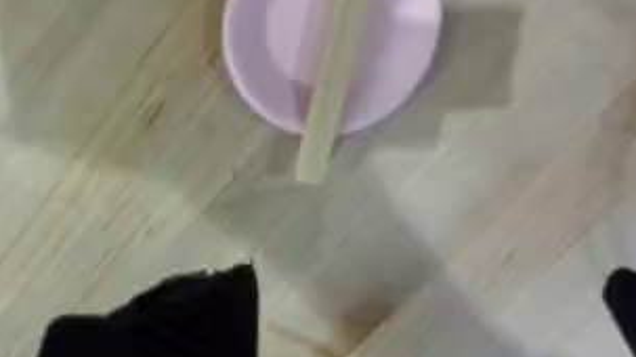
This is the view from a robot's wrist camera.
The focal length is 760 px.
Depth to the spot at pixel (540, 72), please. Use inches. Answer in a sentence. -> Along the camera's viewing axis, the spot at pixel (540, 72) is 12.5 inches out.
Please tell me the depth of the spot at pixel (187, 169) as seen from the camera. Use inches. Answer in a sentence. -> The z-distance from the camera to the spot at pixel (187, 169) is 11.7 inches.
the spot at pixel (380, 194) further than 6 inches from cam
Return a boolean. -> True
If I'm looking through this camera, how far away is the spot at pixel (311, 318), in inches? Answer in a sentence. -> The camera sees the spot at pixel (311, 318) at a depth of 13.5 inches.
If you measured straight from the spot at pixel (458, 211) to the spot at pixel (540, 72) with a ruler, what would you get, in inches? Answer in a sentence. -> Measured point to point, the spot at pixel (458, 211) and the spot at pixel (540, 72) are 2.6 inches apart.
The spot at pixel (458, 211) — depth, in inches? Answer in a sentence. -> In this image, the depth of the spot at pixel (458, 211) is roughly 13.3 inches.
